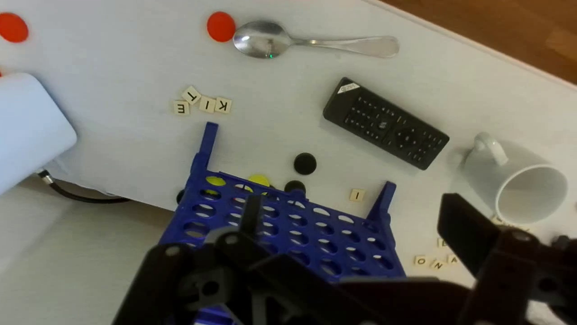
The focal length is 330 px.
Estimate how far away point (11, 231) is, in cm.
42.3
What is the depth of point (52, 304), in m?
0.365
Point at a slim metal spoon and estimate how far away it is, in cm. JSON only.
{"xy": [263, 39], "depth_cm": 37.3}
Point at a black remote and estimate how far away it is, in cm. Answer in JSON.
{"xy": [385, 124], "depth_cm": 41.5}
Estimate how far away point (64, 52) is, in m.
0.397
